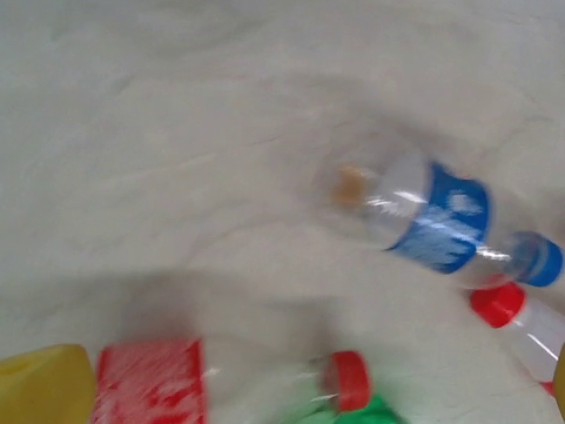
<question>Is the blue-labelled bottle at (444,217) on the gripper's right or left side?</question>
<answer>Right</answer>
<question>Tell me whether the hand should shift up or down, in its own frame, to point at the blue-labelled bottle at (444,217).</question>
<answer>Down</answer>
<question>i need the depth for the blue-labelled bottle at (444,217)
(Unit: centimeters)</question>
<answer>Around 22.8 centimetres</answer>
